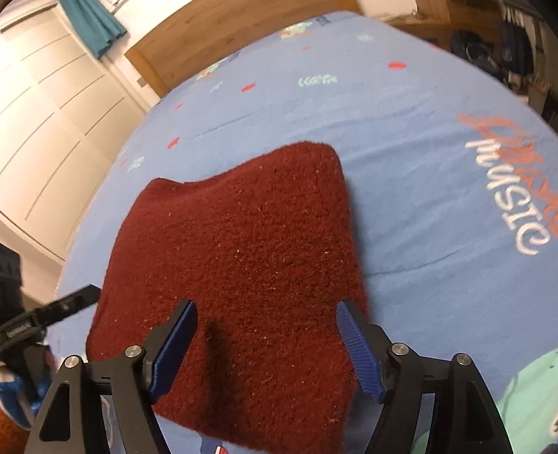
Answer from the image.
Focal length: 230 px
Input: Which has the larger depth value, the surface at (85, 266) or the surface at (394, 95)?
Output: surface at (85, 266)
Input: Which has the larger depth value, the surface at (325, 243) or the surface at (394, 202)?
Output: surface at (394, 202)
Input: Which has the larger depth value, the surface at (76, 173) or the surface at (359, 286)?
Output: surface at (76, 173)
Input: Taking depth into account, what's the distance between the surface at (86, 327) and the surface at (394, 95) (metres)? Number only.
Output: 0.63
